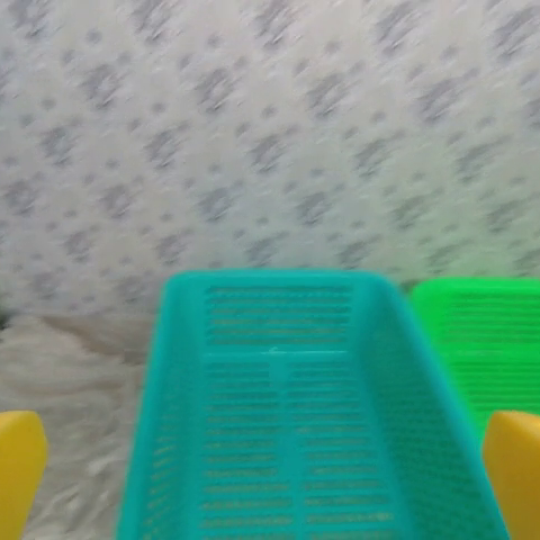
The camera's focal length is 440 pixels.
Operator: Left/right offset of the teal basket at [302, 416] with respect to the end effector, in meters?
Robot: 0.04 m right or so.
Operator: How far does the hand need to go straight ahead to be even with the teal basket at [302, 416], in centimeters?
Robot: About 29 cm, forward only.
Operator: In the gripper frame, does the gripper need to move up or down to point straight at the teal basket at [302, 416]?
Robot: It's down in the gripper's frame.
